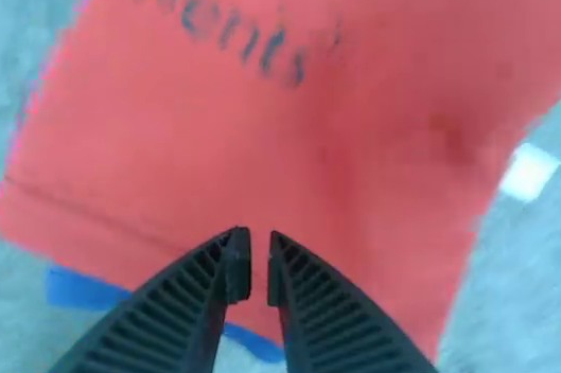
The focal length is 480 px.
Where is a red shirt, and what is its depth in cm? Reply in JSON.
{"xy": [286, 122], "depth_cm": 22.6}
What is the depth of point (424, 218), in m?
0.244
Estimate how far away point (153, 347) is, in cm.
8.8
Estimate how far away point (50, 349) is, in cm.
24.3
